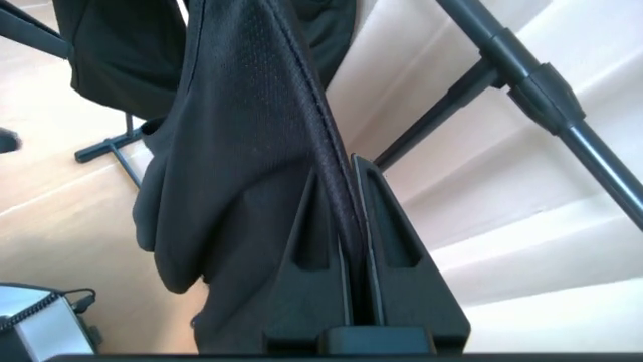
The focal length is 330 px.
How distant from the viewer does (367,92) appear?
70.1 cm

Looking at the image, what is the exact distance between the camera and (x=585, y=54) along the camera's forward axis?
1.320ft

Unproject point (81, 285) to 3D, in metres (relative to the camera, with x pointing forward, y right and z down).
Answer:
(1.003, -0.752, 0.327)

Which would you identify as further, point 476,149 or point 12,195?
point 12,195

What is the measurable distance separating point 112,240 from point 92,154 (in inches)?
13.03

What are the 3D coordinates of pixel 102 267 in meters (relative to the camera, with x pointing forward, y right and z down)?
(1.046, -0.714, 0.284)

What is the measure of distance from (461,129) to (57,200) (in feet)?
4.083

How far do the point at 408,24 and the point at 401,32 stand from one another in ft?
0.064

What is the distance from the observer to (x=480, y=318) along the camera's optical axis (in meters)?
0.764

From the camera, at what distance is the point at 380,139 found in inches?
29.80

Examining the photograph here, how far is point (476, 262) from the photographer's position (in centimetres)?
70.4

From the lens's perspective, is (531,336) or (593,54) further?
(531,336)

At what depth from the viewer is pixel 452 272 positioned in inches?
30.33

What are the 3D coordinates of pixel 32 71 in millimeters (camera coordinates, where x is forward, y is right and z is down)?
(1210, -1096, -415)

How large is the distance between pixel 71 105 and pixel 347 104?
3.660 feet

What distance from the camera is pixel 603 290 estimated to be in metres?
0.523

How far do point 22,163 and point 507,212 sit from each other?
1.426 m

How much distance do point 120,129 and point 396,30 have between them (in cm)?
114.9

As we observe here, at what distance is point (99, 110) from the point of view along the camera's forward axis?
4.109 ft

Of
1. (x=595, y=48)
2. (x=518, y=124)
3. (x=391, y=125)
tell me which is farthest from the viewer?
(x=391, y=125)

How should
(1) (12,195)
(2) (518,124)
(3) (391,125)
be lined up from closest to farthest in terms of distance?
1. (2) (518,124)
2. (3) (391,125)
3. (1) (12,195)

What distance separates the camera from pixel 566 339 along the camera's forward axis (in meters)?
0.614

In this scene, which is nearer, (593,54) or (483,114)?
(593,54)
